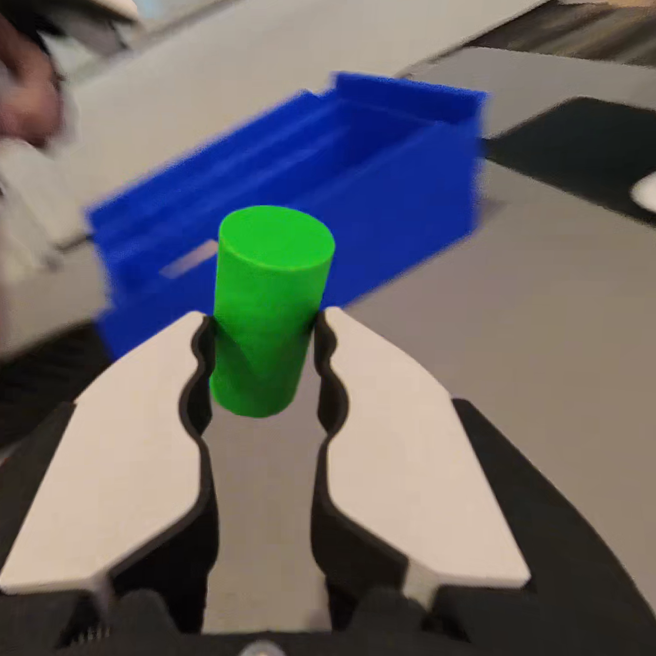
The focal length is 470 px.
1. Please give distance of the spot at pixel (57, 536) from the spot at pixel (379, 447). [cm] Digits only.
5.3
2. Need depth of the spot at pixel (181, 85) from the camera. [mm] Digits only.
2527
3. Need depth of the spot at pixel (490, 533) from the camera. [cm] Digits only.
7.2
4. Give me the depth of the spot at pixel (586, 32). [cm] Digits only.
264.2
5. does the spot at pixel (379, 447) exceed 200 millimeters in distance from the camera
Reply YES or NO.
NO
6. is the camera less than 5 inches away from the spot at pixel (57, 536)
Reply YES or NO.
YES
